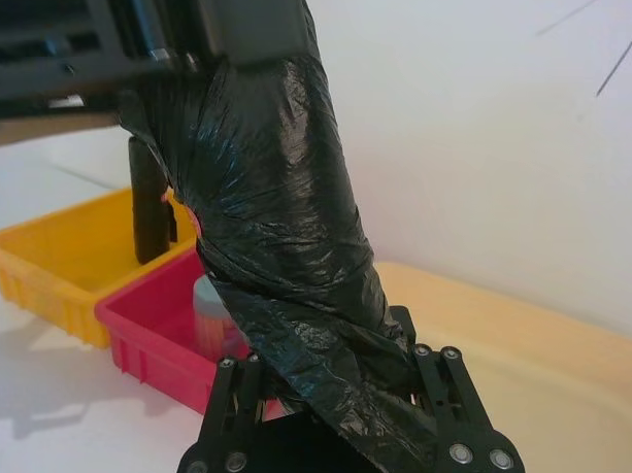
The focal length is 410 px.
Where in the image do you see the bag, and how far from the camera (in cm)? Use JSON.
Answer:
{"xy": [290, 228], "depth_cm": 11.1}

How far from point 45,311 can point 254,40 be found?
428 mm

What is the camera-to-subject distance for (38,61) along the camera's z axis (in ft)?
0.256

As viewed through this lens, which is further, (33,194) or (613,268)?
(33,194)

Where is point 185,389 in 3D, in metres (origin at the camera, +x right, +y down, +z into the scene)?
(-0.111, 0.130, 0.344)

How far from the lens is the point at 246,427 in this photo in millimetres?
113

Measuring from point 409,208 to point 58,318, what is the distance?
16.04 inches

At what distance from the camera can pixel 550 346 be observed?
446 mm

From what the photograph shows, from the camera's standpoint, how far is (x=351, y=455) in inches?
4.08

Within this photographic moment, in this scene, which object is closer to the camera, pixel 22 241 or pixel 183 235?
pixel 22 241

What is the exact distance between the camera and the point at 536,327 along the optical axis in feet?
1.462

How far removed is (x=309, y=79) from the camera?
99 mm

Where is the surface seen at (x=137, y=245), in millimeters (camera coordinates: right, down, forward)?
(-226, 12, 514)

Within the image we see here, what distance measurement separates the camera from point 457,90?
438 millimetres

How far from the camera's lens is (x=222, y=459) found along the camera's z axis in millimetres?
103

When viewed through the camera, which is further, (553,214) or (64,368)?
(553,214)

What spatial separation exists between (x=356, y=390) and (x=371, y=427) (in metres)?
0.011

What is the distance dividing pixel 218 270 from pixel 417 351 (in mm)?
75
